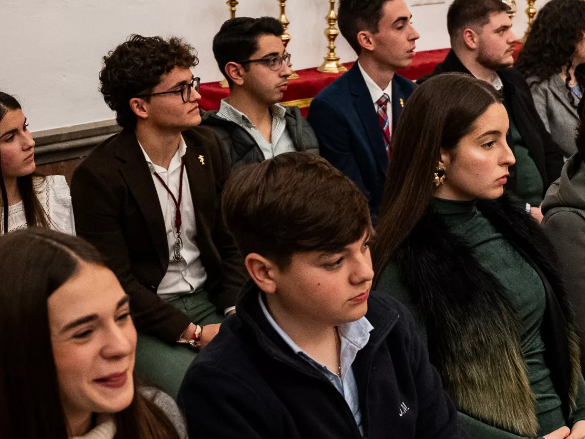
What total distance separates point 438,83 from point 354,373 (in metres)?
0.78

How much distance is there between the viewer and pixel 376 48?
155 inches

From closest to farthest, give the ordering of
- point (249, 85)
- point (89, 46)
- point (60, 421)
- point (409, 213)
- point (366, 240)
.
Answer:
point (60, 421), point (366, 240), point (409, 213), point (249, 85), point (89, 46)

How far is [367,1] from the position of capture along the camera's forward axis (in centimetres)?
397

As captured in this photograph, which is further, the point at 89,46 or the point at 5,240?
the point at 89,46

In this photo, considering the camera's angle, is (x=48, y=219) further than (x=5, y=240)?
Yes

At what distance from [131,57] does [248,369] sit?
5.38 ft

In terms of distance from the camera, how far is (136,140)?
3.17m

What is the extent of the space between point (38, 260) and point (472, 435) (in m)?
1.06

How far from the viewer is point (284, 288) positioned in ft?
5.74

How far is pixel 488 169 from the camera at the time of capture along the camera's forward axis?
2.19 m

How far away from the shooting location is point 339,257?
5.66ft

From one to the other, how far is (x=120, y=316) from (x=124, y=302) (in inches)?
0.9

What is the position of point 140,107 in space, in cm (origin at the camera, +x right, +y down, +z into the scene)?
(-45, -33, 313)

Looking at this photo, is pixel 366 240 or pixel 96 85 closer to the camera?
pixel 366 240

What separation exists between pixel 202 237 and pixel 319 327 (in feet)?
4.66

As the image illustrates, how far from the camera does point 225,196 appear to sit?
181cm

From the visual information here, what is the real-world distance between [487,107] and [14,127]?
1.36 metres

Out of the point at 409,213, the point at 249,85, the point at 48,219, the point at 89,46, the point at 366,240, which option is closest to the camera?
the point at 366,240

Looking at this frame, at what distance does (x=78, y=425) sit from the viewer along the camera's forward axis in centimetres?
153

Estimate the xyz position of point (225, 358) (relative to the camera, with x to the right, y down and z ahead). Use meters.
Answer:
(-0.11, 0.23, 1.68)

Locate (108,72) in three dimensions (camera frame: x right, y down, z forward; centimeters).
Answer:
(-55, -43, 317)

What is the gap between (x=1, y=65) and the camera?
4.05 meters
